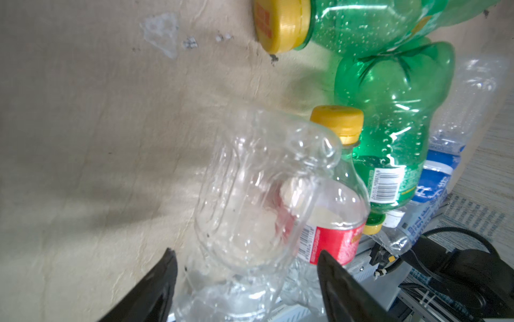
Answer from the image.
Prompt: Which of the barcode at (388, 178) or the green bottle at (357, 28) has the larger y coordinate if y increases downward in the image?
Response: the barcode

Prompt: In the camera's view, shifting the gripper which way, right or left, would narrow the sideways gap to the barcode?
Response: right

Prompt: Counting pixel columns from the left edge, does the barcode come before the middle column?
Response: no

Prompt: Rotating the image by a full turn, which half holds the green bottle at (357, 28), right or left?
Response: right

